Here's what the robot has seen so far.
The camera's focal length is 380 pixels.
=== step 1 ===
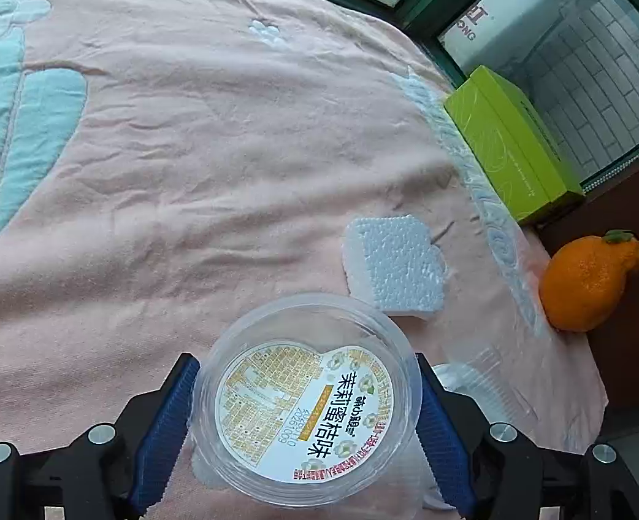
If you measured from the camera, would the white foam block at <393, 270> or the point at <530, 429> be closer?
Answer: the white foam block at <393, 270>
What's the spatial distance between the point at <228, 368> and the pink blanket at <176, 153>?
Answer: around 14.0 cm
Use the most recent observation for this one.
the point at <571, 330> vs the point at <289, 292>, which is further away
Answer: the point at <571, 330>
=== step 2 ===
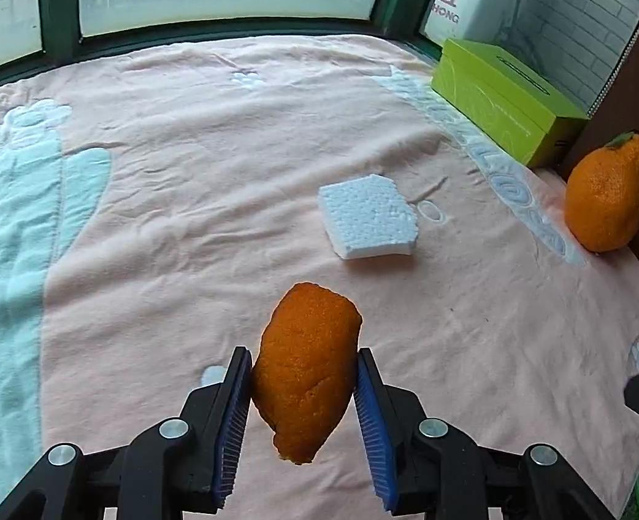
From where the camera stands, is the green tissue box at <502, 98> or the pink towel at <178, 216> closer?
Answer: the pink towel
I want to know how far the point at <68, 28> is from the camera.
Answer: around 34.5 cm
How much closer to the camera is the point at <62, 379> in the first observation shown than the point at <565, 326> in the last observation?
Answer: 16.1 cm
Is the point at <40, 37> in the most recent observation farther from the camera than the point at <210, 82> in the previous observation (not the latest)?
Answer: yes
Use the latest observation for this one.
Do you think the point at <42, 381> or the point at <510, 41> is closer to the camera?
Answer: the point at <42, 381>
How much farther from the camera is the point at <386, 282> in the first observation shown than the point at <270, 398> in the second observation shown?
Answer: 11.1 cm
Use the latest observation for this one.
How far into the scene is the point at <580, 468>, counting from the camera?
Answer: around 19.4 cm
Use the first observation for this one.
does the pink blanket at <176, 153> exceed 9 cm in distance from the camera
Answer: yes
